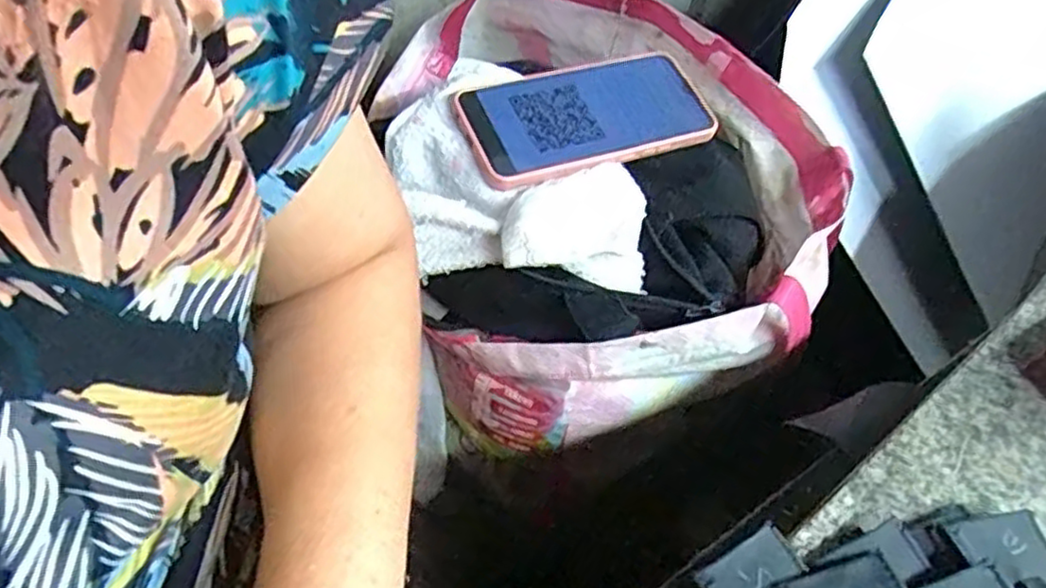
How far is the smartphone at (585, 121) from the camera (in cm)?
46.2
